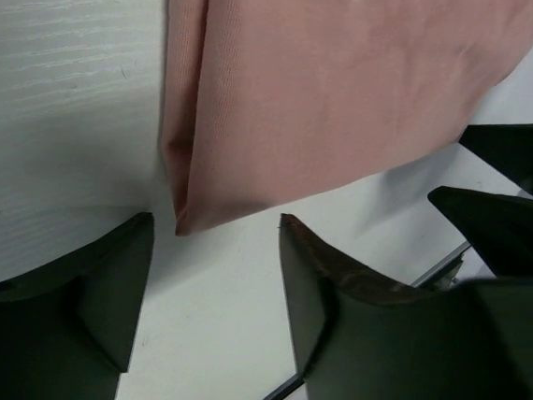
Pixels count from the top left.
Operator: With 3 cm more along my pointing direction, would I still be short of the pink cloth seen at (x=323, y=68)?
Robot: yes
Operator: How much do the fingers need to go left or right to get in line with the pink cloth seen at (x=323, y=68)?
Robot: right: 4.8 cm
